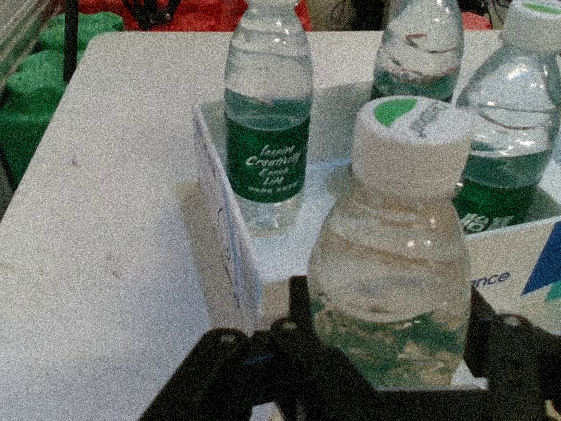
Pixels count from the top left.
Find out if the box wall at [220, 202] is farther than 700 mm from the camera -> Nope
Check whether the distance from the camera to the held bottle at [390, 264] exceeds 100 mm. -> Yep
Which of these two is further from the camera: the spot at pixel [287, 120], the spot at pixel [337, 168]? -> The spot at pixel [337, 168]
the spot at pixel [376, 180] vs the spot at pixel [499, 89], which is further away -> The spot at pixel [499, 89]
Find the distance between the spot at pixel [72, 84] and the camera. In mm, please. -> 605 mm
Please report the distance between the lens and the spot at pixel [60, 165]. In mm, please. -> 485 mm
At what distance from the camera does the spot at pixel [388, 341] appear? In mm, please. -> 152 mm
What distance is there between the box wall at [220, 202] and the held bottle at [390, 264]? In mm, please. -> 231 mm
